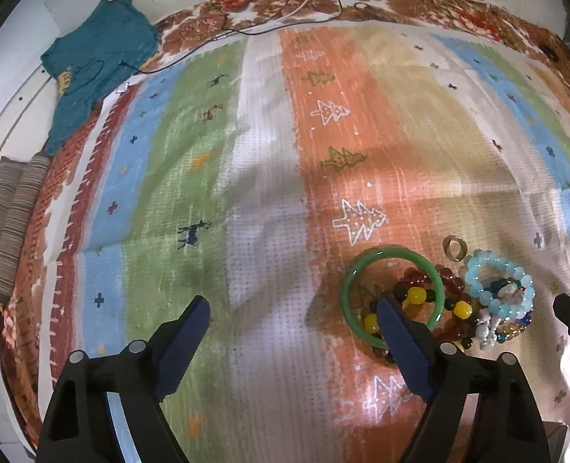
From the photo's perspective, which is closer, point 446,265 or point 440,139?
point 446,265

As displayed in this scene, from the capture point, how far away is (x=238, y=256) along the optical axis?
181mm

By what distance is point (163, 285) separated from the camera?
18.3cm

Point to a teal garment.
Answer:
(96,63)

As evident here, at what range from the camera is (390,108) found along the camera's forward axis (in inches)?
8.68

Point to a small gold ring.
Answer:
(455,247)

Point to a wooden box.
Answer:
(554,443)

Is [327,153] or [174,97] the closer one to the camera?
[327,153]

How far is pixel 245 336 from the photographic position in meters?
0.154

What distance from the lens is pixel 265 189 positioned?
202 millimetres

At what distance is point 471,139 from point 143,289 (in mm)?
361

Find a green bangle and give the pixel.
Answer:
(371, 258)

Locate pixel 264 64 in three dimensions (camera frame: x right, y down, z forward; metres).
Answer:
(-0.033, -0.243, 0.288)

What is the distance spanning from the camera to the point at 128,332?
0.173 m

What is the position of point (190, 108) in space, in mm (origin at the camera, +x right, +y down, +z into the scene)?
(-130, -167, 278)

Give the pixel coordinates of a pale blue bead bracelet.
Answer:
[484,261]

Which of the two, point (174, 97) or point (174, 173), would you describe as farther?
point (174, 97)

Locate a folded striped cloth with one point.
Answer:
[10, 217]

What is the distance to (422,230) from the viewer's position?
16.7cm

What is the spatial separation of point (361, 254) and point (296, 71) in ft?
0.831

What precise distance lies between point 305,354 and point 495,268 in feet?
0.558

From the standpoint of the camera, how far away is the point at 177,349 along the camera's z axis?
0.078 metres

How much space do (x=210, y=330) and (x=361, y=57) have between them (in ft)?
1.235
